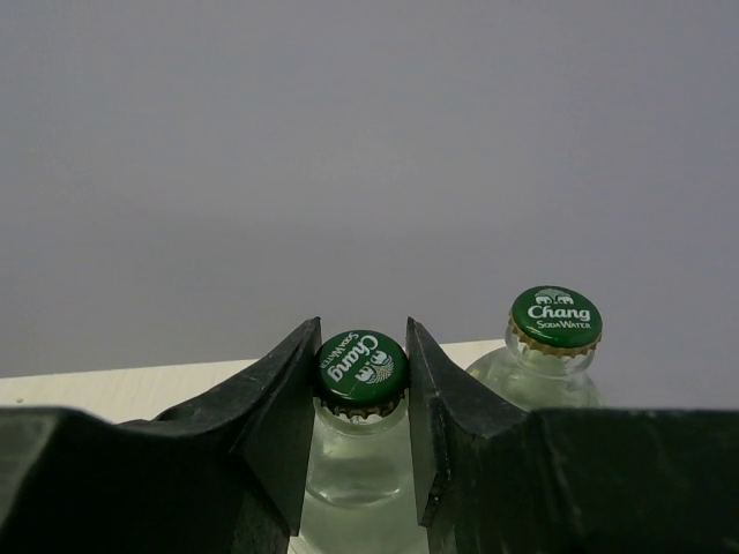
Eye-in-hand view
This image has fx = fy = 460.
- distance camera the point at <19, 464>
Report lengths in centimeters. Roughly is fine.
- 3 cm
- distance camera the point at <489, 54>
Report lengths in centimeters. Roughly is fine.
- 34 cm
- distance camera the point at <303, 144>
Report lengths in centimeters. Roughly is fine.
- 38 cm
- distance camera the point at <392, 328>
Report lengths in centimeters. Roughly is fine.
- 50 cm
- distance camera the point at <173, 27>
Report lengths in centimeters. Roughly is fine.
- 33 cm
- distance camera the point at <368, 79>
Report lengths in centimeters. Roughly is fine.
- 35 cm
